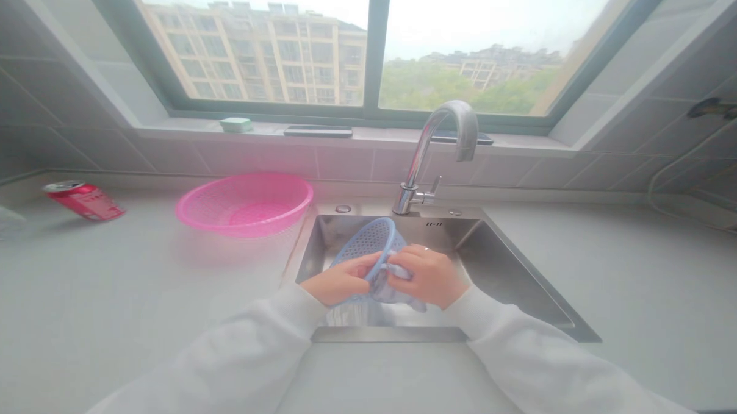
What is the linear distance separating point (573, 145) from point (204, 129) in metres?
0.951

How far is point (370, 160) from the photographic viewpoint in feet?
1.686

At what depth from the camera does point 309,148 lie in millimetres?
491

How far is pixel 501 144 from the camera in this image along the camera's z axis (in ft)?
1.669

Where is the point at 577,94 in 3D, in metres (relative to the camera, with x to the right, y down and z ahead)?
(0.545, -0.392, 0.518)

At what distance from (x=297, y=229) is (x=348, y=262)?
21.5 centimetres

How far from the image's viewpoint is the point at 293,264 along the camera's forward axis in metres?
0.372

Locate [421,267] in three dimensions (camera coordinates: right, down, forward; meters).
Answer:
(0.071, 0.109, 0.264)

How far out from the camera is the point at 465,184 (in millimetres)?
581

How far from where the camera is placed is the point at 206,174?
1.778ft

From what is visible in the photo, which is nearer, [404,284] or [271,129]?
[404,284]

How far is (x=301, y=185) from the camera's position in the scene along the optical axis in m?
0.557

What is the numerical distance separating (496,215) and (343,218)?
1.592 feet

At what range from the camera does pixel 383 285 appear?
29.4cm

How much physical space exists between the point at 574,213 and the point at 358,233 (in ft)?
2.354

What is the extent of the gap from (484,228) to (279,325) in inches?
20.79

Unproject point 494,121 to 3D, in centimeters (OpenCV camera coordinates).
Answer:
(38.4, -34.6, 60.0)

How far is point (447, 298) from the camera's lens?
0.265 m

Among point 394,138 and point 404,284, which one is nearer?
point 404,284

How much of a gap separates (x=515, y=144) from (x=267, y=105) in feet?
2.392
